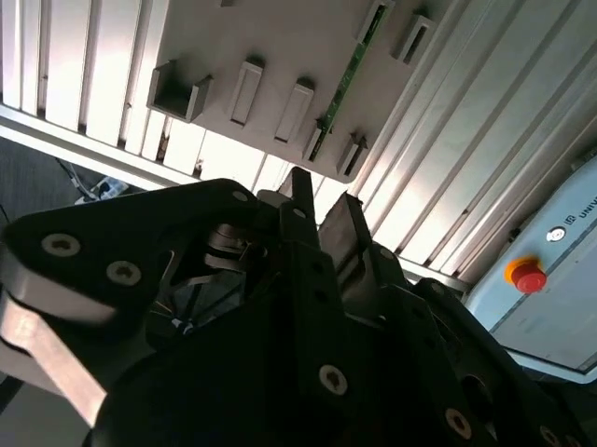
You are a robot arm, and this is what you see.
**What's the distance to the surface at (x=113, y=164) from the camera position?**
38.4 centimeters.

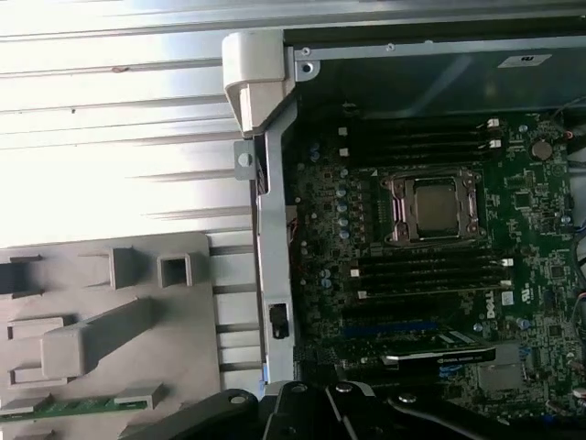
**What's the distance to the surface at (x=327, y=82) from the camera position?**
27.3 centimeters.

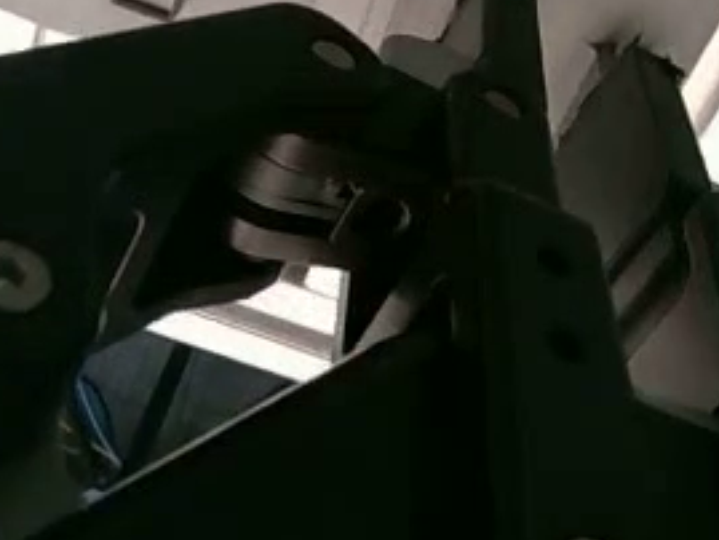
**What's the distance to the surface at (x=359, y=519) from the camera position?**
7.4 centimeters.

